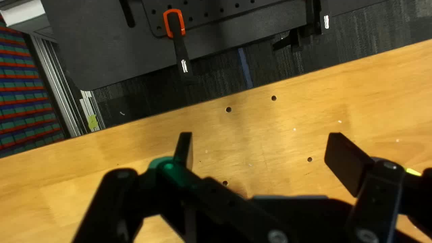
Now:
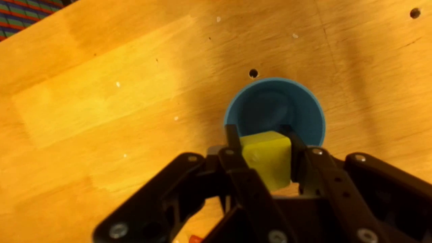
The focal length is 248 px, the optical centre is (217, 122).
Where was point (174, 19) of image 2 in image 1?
hidden
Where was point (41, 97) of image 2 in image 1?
[68, 190]
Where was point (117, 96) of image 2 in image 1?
hidden
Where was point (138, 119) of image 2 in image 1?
hidden
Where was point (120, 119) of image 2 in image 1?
hidden
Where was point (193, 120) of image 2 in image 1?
hidden
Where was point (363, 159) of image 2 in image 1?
on the gripper
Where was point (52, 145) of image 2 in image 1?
[73, 224]
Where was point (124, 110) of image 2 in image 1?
hidden
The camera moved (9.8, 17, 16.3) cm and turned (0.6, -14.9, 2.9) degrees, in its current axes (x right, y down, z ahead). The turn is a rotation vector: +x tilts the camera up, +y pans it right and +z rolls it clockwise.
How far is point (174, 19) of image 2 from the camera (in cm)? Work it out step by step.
In image 1: hidden, so can't triangulate
Depth by eye ≈ 28.6 cm
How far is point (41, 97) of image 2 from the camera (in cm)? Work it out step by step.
In image 1: (68, 190)
Lens distortion: small
Corrected for the turn = (68, 190) rotated by (-0.6, 14.9, -2.9) degrees = (148, 191)
Shift in x = 148 - 41 = 107 px
Pixels from centre = 148 - 217 = -69 px
Depth = (focal length × move right - pixels from centre × move ahead) / shift = (248 × 9.8 - (-69) × 16.3) / 107 = (2430.4 - (-1124.7)) / 107 = 3555.1 / 107 = 33.2 cm
